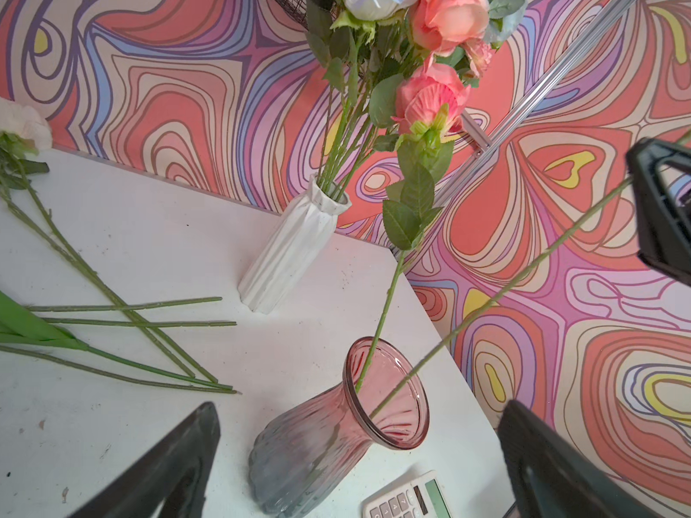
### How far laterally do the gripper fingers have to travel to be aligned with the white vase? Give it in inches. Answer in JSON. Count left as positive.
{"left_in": 2.8}

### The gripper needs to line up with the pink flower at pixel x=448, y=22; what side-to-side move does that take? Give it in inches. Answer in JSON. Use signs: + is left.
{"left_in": -3.0}

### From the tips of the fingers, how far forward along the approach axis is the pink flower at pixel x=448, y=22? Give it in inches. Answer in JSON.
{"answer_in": 9.1}

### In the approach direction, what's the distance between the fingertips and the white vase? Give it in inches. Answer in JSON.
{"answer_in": 12.9}

